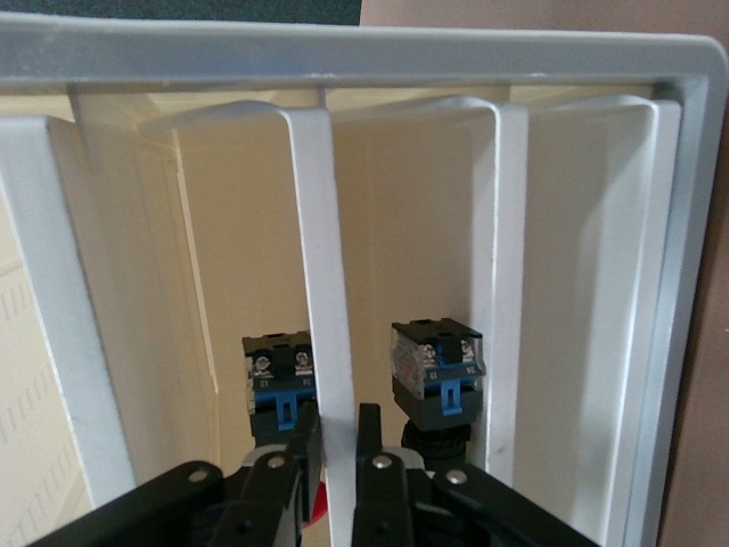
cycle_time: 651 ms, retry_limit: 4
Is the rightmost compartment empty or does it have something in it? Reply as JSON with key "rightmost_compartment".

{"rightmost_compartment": "empty"}

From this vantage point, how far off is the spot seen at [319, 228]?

About 12.3 cm.

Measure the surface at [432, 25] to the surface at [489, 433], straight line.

About 33.7 cm.

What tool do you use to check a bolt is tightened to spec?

A torque wrench

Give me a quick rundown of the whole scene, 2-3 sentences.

A pale container with upright dividers fills most of the view, seen from above. Two small black and blue electrical switch parts with screw terminals sit in separate compartments, and the black gripper fingers come in from the bottom edge. A brownish surface shows along the right side.

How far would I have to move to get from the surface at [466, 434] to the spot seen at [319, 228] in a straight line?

About 11.7 cm.

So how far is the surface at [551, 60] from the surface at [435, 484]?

About 12.5 cm.

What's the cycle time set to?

The cycle time is set to 651 ms.

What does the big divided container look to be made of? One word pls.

Plastic

